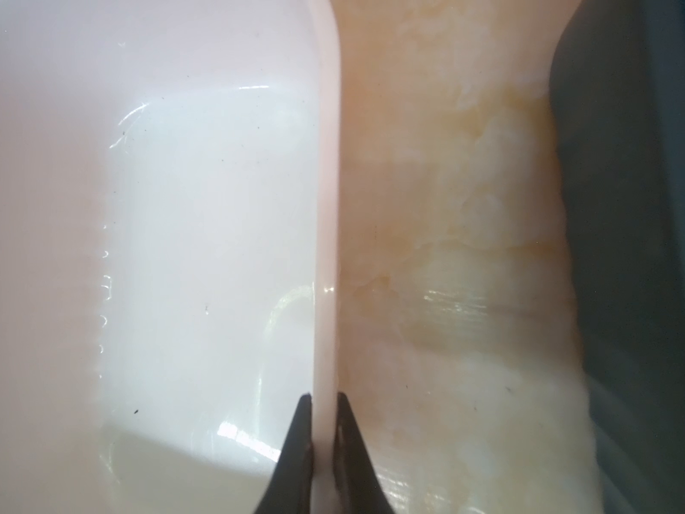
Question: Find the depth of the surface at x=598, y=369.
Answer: 11.4 cm

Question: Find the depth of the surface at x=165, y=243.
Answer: 14.3 cm

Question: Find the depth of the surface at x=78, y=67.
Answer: 11.8 cm

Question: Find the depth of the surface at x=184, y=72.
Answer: 12.8 cm

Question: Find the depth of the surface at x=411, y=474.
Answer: 13.3 cm

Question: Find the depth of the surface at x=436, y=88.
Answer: 12.7 cm

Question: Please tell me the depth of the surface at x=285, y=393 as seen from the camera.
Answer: 13.5 cm

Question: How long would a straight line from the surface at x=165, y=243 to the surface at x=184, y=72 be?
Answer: 7.9 cm

